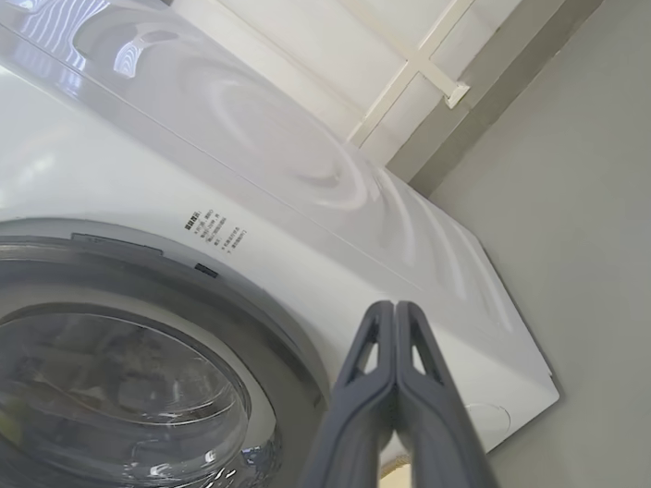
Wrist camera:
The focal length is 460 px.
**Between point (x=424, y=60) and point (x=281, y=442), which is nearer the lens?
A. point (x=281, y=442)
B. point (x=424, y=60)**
A

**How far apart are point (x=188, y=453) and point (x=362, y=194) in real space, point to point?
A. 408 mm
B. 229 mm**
A

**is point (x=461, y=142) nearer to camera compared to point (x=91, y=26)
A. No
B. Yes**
A

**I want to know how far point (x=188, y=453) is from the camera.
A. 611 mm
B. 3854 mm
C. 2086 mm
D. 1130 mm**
A

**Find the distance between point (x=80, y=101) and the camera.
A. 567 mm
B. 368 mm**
B

